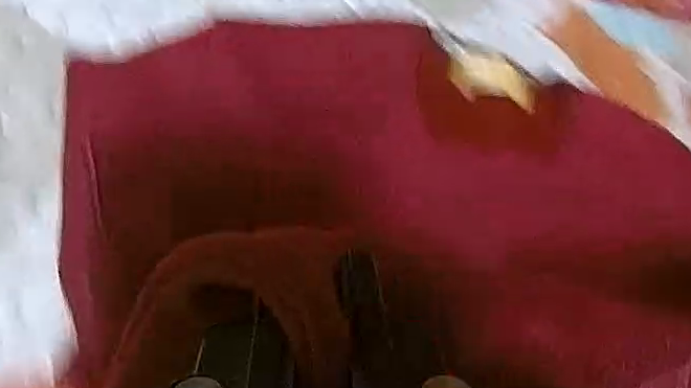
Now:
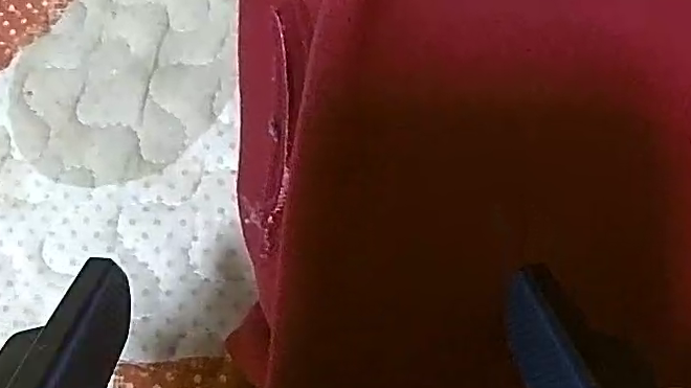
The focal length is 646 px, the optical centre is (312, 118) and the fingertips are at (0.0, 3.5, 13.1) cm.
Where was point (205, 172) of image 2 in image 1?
[32, 254]
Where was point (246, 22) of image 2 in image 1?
[63, 146]
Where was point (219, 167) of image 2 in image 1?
[42, 252]
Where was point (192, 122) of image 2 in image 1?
[20, 214]
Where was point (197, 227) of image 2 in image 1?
[26, 293]
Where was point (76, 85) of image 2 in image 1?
out of view
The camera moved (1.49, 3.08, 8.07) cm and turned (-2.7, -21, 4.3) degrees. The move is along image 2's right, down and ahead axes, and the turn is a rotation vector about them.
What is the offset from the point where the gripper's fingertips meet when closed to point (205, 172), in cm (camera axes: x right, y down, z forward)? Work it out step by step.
In image 1: (32, 254)
Lens distortion: too large to triangulate
Depth by eye ≈ 18.3 cm
Right of the camera = (x - centre x) * depth / focal length = (205 - 312) * 18.3 / 646 = -3.0 cm
Down from the camera = (y - centre y) * depth / focal length = (172 - 118) * 18.3 / 646 = 1.5 cm
Offset = (right, down, depth) - fingertips = (-3.0, 1.5, 18.3) - (0.0, 3.5, 13.1) = (-3.0, -2.0, 5.2) cm
Would closing now pinch that exact spot? no
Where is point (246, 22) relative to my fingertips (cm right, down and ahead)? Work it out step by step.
In image 1: (63, 146)
Lens distortion: small
With the camera's turn undone = (63, 146) rotated by (2.7, 21, -4.3) degrees = (313, 123)
Parallax in y = 123 - 22 = 101 px
Pixels from centre = 123 - 118 = 5 px
Depth = (focal length * move down - pixels from centre * move ahead) / parallax = (646 * 3.08 - 5 * 8.07) / 101 = (1989.68 - 40.35) / 101 = 1949.33 / 101 = 19.3 cm
Right of the camera = (x - centre x) * depth / focal length = (246 - 312) * 19.3 / 646 = -2.0 cm
Down from the camera = (y - centre y) * depth / focal length = (22 - 118) * 19.3 / 646 = -2.9 cm
Offset = (right, down, depth) - fingertips = (-2.0, -2.9, 19.3) - (0.0, 3.5, 13.1) = (-2.0, -6.4, 6.2) cm
Would closing now pinch that exact spot? no
